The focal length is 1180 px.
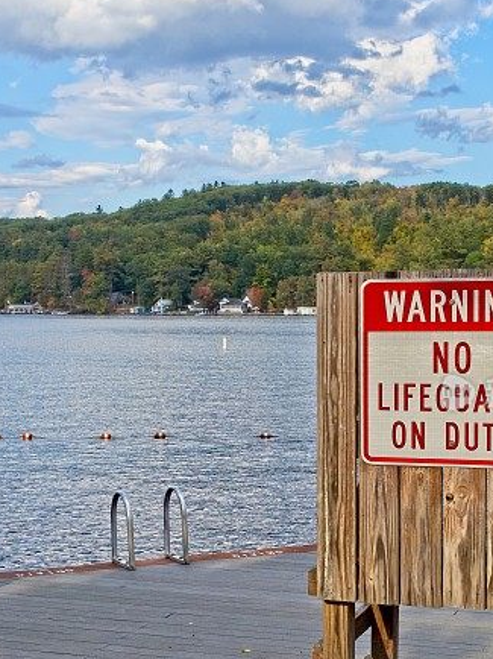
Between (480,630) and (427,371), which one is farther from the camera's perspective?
(480,630)

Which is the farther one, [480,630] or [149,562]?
[149,562]

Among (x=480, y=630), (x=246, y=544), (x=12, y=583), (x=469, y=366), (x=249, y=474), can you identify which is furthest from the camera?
(x=249, y=474)

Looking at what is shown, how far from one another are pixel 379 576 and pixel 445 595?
27cm

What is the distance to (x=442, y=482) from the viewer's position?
4562mm

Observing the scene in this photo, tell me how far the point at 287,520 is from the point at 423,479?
18929mm

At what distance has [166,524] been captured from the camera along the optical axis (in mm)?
11550

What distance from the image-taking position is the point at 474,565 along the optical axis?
450 cm

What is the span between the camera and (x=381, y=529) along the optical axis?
465 cm

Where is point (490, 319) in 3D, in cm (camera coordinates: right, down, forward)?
(92, -4, 448)

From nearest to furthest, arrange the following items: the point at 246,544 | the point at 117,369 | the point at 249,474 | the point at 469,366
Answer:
the point at 469,366 < the point at 246,544 < the point at 249,474 < the point at 117,369

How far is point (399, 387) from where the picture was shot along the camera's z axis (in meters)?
4.62

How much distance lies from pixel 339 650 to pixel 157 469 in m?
26.6

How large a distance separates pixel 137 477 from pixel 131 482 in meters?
0.82

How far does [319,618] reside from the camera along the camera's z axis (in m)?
8.56

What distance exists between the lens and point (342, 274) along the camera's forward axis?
4.76 meters

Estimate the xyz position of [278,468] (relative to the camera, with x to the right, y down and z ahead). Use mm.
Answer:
(852, 3713, 31407)

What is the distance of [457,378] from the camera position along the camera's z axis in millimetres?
4541

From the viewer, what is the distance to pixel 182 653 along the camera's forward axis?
25.2ft

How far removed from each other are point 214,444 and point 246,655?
2967cm

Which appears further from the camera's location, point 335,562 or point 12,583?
point 12,583

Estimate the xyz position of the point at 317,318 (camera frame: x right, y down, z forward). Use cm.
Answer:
(29, -4, 481)

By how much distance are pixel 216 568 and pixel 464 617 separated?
255 centimetres
